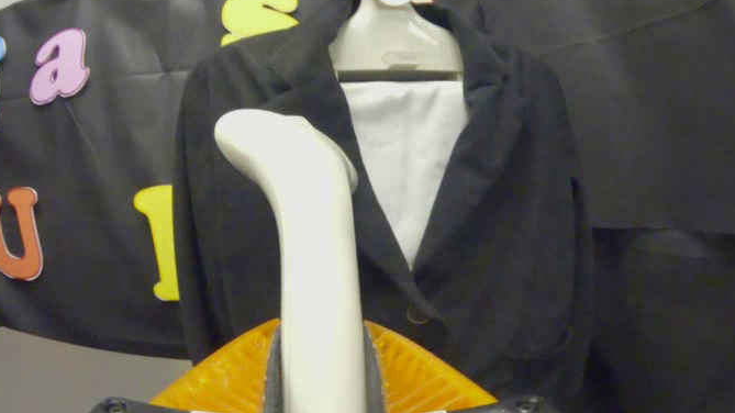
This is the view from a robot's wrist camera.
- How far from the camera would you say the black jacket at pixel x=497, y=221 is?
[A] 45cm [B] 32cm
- [B]
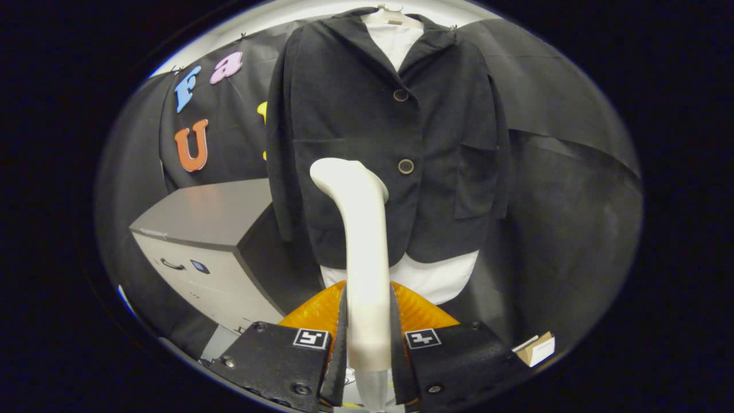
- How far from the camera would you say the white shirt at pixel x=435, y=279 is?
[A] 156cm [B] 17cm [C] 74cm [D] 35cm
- [D]
